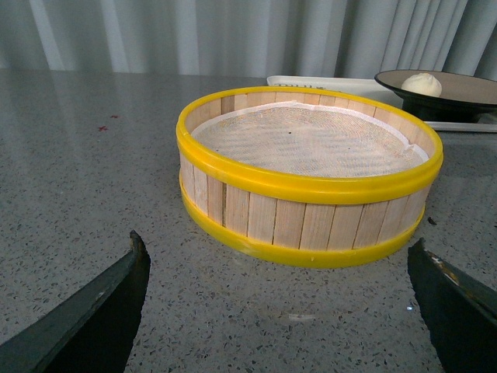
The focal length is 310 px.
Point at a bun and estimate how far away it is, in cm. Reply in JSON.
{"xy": [421, 82], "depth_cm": 46.5}
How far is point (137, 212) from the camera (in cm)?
25.2
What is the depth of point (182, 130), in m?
0.23
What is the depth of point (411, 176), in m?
0.19
